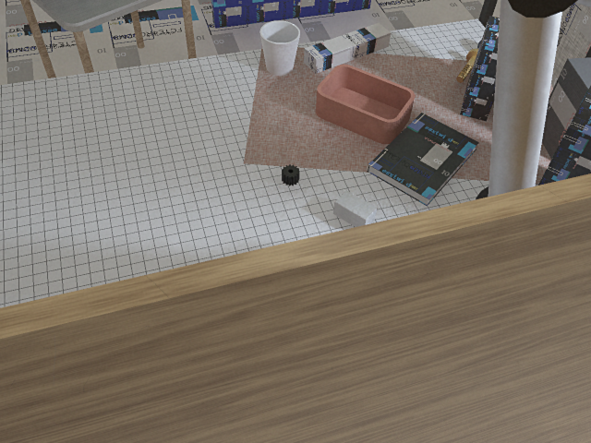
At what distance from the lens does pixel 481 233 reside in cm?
40.3

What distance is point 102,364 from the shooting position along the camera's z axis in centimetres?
38.3

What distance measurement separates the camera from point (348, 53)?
121.6 centimetres

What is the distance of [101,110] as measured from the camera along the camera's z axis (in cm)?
111.0

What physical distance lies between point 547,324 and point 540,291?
93 mm

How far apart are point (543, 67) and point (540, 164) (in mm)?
559

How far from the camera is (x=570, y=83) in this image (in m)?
0.995

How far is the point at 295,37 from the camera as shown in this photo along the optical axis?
3.835 feet

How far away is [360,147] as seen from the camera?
107.5 centimetres

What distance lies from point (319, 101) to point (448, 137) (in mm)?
247

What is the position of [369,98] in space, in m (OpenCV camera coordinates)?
(0.147, -0.243, 1.158)

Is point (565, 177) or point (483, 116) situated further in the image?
point (483, 116)

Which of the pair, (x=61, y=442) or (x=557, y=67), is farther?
(x=557, y=67)

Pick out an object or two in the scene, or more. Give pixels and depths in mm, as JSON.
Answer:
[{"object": "cup", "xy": [280, 53], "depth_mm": 1142}, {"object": "gear", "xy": [290, 174], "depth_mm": 997}, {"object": "bolt", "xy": [468, 65], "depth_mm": 1199}]

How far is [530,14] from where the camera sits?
49.1 centimetres

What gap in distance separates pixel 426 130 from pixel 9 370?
873 millimetres

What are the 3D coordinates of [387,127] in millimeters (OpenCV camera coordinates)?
(165, -168, 1051)

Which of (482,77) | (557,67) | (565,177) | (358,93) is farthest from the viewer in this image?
(557,67)
